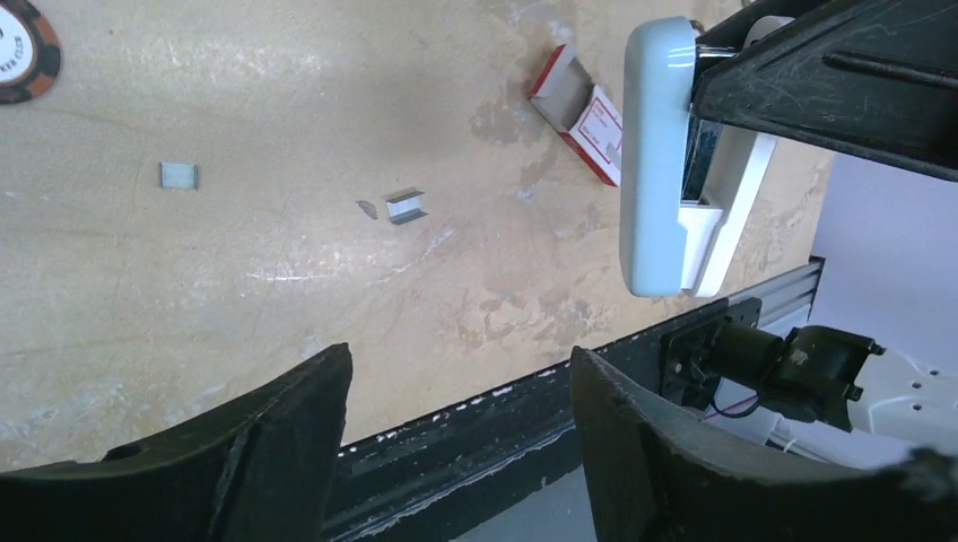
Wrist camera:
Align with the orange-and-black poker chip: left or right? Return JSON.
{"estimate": "left"}
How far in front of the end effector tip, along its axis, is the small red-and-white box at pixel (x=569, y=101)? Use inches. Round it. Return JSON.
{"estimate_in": 8}
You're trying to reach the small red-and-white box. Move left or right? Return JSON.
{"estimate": "right"}
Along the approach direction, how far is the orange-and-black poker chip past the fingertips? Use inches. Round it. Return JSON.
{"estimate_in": 3}
